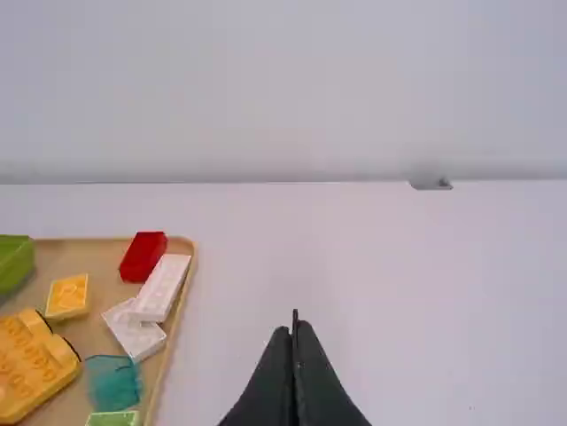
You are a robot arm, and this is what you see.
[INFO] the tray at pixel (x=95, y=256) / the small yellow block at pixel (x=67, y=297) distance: 88 mm
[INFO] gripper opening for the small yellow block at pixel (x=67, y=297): 35 mm
